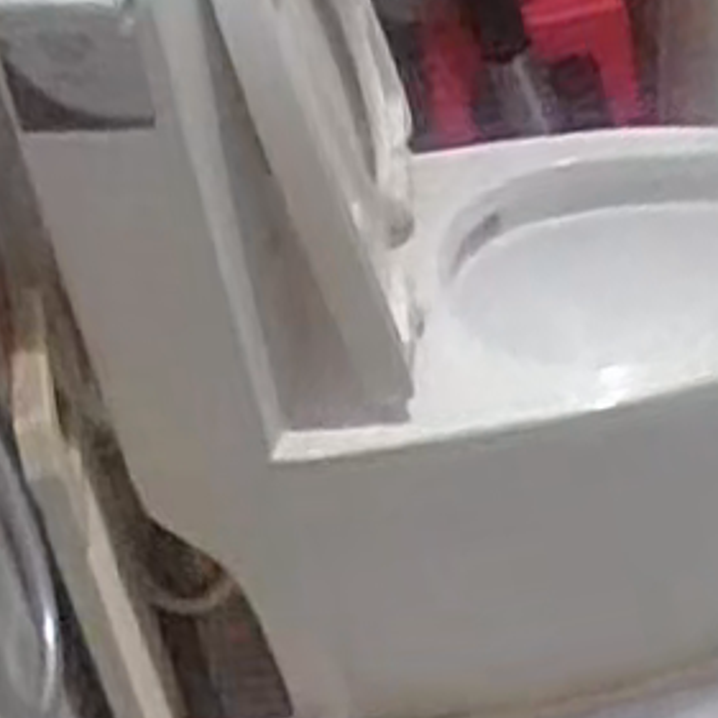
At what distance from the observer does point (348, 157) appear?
4.386 ft

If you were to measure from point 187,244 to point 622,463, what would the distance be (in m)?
0.389

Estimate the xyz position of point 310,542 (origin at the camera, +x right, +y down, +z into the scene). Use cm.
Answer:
(-3.9, 14.7, 139.6)

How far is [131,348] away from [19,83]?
0.240 m

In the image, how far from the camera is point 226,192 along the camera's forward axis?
123.6cm

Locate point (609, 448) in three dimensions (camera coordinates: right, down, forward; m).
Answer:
(0.193, 0.069, 1.337)

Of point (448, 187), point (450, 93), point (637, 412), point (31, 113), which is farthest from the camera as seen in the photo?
point (450, 93)

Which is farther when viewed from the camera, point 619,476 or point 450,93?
point 450,93

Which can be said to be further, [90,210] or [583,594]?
[583,594]

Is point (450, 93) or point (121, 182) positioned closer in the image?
point (121, 182)

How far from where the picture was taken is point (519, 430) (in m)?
1.298

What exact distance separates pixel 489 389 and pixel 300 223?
18.5 cm

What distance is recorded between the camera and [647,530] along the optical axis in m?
1.480

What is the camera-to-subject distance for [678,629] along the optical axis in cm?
157.5

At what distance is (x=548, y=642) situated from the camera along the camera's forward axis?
154.4cm

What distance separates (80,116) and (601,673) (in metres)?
0.743

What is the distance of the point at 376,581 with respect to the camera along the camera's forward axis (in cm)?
144.7

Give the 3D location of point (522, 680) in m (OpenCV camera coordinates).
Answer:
(0.148, 0.293, 1.564)

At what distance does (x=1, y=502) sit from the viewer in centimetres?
108.2

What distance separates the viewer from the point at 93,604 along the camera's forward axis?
4.441 feet

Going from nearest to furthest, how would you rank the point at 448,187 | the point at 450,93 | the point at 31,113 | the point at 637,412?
the point at 31,113, the point at 637,412, the point at 448,187, the point at 450,93

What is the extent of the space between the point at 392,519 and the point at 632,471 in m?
0.197

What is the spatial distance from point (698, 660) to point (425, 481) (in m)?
0.412
